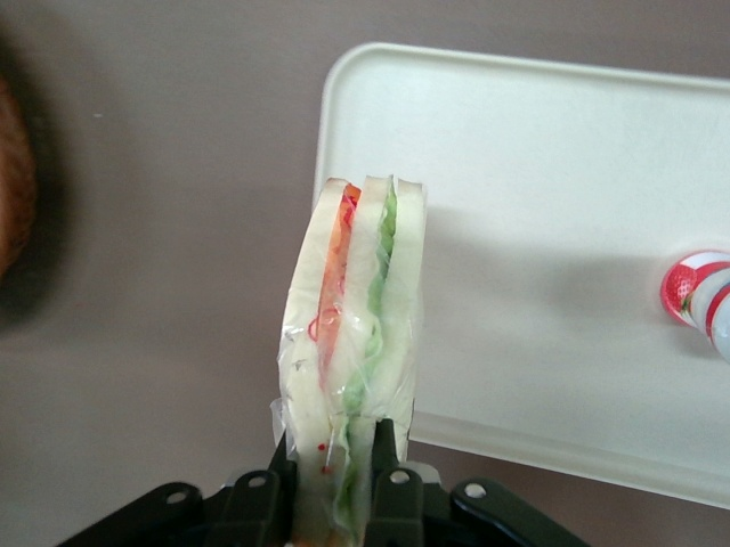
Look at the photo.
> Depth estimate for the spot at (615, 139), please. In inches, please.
around 10.4 inches
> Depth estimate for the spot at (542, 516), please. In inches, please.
around 3.8 inches
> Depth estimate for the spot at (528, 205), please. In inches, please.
around 11.1 inches
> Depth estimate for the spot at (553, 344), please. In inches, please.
around 11.8 inches
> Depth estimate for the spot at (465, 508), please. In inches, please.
around 4.0 inches
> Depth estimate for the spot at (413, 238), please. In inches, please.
around 7.4 inches
